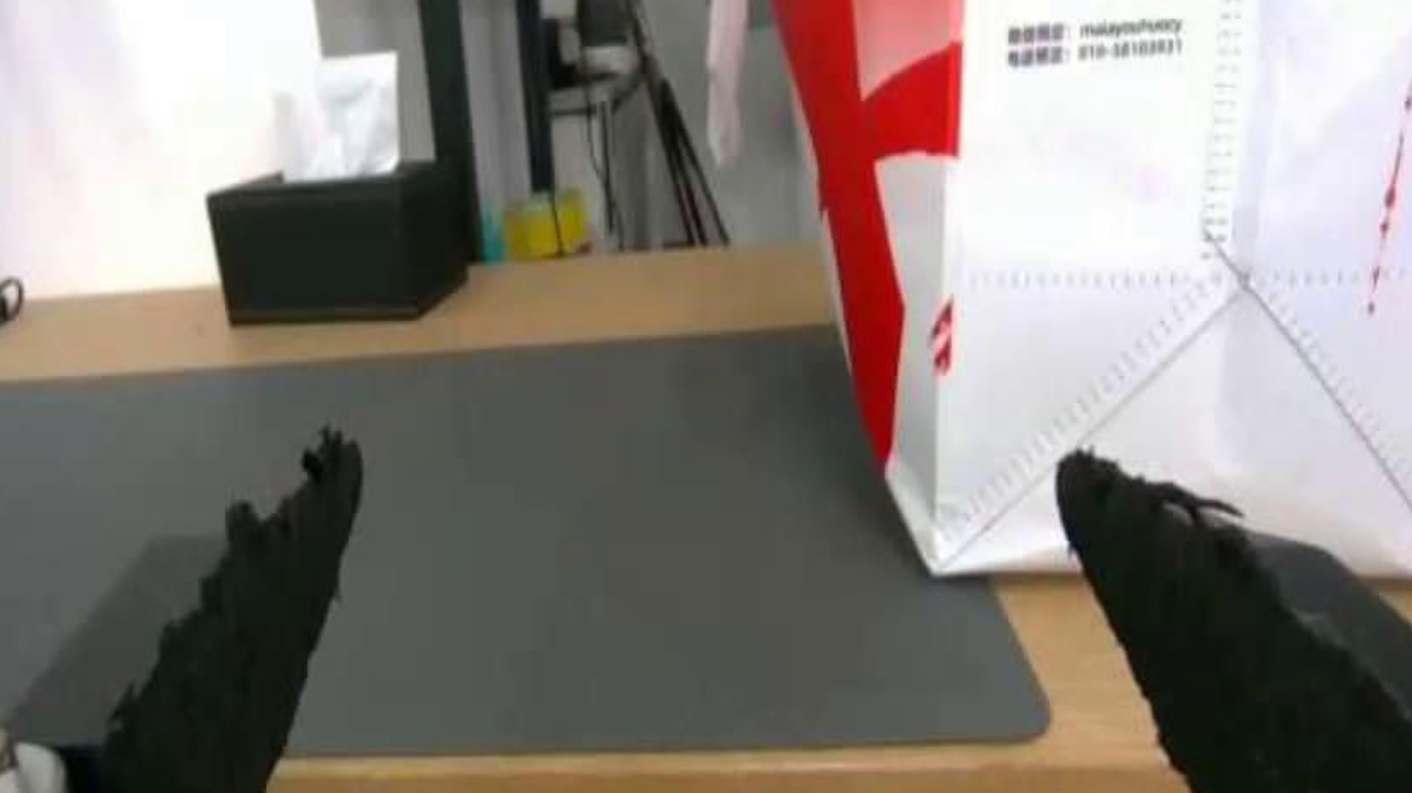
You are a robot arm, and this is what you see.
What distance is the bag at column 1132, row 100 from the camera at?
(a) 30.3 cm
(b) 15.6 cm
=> (a) 30.3 cm
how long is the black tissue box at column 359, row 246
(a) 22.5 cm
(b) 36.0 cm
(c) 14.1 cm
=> (a) 22.5 cm
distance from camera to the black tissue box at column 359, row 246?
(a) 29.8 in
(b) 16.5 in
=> (a) 29.8 in
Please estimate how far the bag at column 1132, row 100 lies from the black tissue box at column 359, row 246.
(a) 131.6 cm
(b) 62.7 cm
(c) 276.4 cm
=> (b) 62.7 cm
